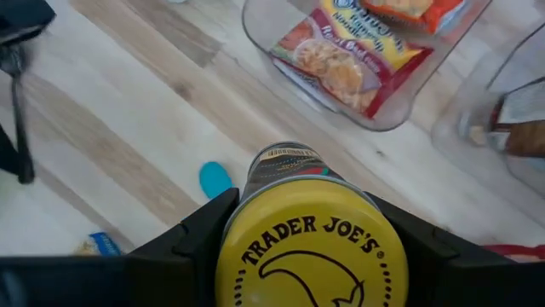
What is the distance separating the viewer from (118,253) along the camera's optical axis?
1.092ft

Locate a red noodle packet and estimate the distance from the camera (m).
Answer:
[345, 60], 0.277 m

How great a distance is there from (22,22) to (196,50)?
177 mm

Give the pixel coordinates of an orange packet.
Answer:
[409,11]

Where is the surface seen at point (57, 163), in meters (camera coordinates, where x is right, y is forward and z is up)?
(-0.274, 0.349, -0.010)

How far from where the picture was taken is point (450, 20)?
1.096 ft

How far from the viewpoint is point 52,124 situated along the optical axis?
350 mm

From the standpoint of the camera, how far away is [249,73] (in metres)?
0.342

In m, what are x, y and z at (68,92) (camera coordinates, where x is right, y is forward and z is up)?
(-0.260, 0.350, 0.080)

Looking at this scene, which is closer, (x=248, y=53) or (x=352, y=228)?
(x=352, y=228)

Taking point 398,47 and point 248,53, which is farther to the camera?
point 248,53

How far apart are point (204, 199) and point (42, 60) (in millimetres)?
276

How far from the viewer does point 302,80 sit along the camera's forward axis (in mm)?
317

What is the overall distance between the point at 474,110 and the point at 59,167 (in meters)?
0.514

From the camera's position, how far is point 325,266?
0.064 metres

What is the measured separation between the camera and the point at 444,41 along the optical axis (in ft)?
1.098

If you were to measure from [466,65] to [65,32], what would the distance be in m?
0.502

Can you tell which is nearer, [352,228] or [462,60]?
[352,228]

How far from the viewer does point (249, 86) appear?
341 mm
